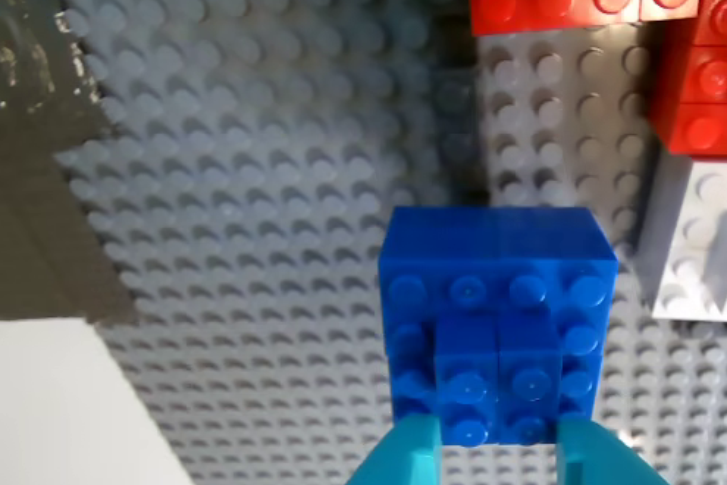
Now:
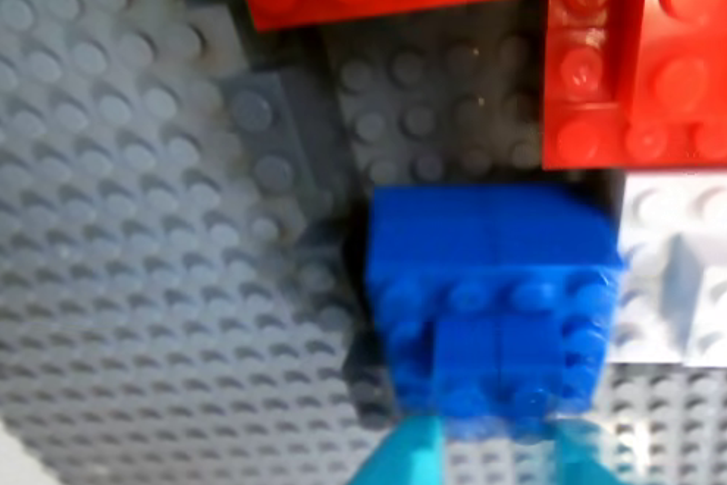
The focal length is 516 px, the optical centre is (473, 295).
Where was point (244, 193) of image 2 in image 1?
[390, 164]
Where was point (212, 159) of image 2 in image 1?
[369, 134]
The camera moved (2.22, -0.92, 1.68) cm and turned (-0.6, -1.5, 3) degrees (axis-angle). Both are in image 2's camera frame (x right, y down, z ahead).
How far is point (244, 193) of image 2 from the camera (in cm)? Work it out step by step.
Same point in image 1: (390, 164)
Lens distortion: small
With the camera's turn undone = (390, 164) rotated by (0.6, 1.5, -3) degrees = (397, 163)
Parallax in x = 397 − 244 = 153 px
Pixels from centre = 397 − 473 = -76 px
Depth = (focal length × move right − pixels from centre × move ahead) / parallax = (516 × 2.22 − (-76) × 1.68) / 153 = (1145.52 − (-127.68)) / 153 = 1273.2 / 153 = 8.3 cm
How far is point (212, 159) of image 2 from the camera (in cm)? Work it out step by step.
Same point in image 1: (369, 134)
Lens distortion: small
With the camera's turn undone = (369, 134) rotated by (0.6, 1.5, -3) degrees = (374, 134)
Parallax in x = 374 − 212 = 162 px
Pixels from centre = 374 − 473 = -99 px
Depth = (focal length × move right − pixels from centre × move ahead) / parallax = (516 × 2.22 − (-99) × 1.68) / 162 = (1145.52 − (-166.32)) / 162 = 1311.84 / 162 = 8.1 cm
